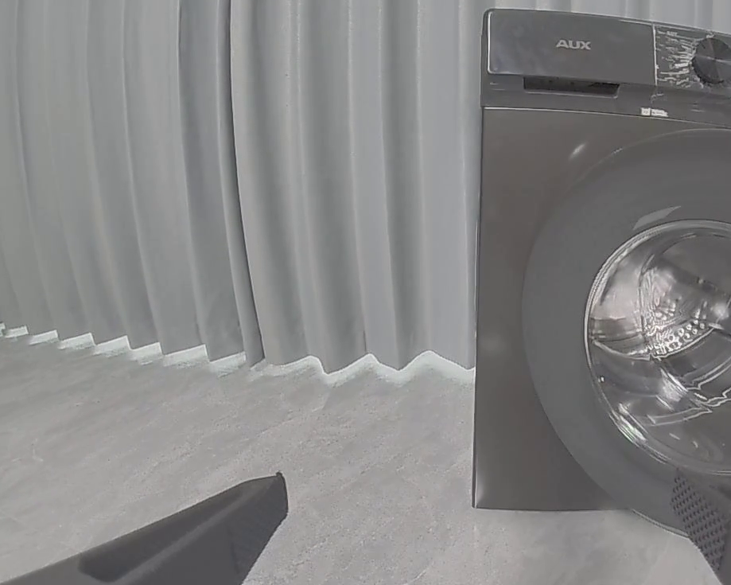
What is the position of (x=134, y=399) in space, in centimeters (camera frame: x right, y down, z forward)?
(-69.9, 31.8, 119.6)

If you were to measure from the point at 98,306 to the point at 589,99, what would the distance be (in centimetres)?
163.5

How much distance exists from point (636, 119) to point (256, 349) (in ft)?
3.841

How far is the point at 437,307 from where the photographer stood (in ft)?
3.800

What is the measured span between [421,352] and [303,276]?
41.4cm

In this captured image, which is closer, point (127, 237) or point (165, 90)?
point (165, 90)

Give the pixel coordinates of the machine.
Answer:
[662, 300]

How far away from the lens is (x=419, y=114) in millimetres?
976

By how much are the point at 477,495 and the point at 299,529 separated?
346 mm

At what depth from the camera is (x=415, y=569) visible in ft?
2.106

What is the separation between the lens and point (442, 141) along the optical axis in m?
0.976

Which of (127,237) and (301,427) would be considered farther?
(127,237)

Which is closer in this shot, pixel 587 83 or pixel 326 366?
pixel 587 83

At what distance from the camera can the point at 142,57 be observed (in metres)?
1.060

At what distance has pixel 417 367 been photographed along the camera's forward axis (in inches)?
49.18

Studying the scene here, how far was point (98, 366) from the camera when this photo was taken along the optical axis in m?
1.387

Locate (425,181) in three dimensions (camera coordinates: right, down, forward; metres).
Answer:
(0.147, -0.285, 1.036)

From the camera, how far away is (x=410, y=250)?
1.121 m
